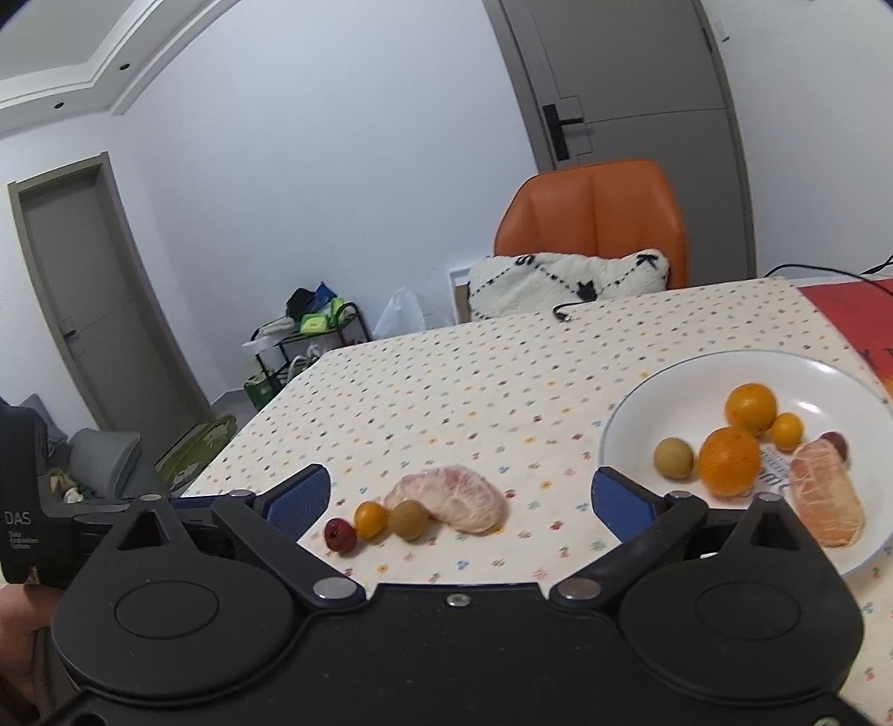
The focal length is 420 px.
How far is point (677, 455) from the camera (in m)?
0.229
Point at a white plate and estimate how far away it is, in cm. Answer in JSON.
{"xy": [631, 416], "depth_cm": 26.6}
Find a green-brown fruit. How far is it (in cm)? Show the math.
Pixel: (408, 519)
Edges: (396, 506), (421, 536)
Size in pixels = √((421 - 396)² + (536 - 506)²) = 39 px
Real size ≈ 2.6 cm
Distance = focal length × real size / size in pixels = 420 × 2.6 / 39 = 28.0 cm
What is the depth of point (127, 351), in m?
2.063
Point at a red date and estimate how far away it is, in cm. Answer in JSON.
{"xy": [339, 536], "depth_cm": 26.7}
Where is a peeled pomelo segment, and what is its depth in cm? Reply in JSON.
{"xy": [450, 500], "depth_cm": 27.8}
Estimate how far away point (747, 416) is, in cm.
22.8
